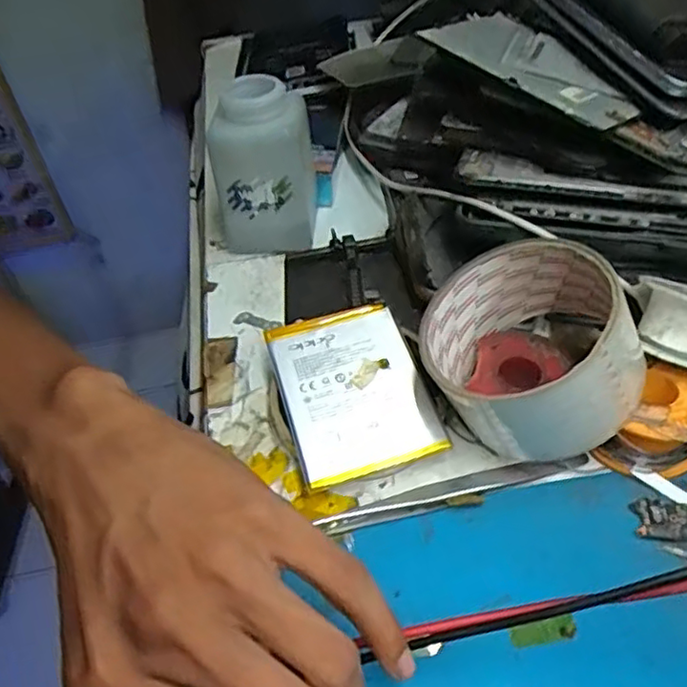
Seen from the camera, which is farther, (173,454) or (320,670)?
(173,454)

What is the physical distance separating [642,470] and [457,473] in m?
0.08

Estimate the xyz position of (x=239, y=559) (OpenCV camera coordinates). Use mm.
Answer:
(-29, 61, 185)

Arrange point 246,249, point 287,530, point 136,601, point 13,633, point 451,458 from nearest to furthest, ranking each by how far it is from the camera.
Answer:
point 136,601, point 287,530, point 451,458, point 246,249, point 13,633

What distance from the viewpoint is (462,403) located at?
276 millimetres

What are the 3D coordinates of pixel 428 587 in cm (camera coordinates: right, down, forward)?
(3.3, 9.3, 24.8)

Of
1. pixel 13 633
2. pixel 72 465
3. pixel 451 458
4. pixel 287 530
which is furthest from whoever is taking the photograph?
pixel 13 633

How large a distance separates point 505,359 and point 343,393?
75 mm

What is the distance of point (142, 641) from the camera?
168 mm

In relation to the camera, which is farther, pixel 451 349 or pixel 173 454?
pixel 451 349

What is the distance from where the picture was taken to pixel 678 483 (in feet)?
0.90

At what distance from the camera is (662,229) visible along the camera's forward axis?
1.025 feet

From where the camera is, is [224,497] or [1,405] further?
[1,405]

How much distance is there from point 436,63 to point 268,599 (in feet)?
1.03

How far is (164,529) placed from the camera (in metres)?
0.19

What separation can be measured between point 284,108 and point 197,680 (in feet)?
0.93

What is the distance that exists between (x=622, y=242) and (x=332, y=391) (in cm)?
15.8

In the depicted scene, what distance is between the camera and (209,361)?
0.34 metres

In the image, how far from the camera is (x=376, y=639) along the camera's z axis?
19.7 centimetres

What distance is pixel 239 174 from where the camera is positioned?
1.178 feet

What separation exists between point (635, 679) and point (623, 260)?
0.606ft

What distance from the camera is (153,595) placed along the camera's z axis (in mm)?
170

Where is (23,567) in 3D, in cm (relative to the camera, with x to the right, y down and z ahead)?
(-59.9, 41.8, 122.6)
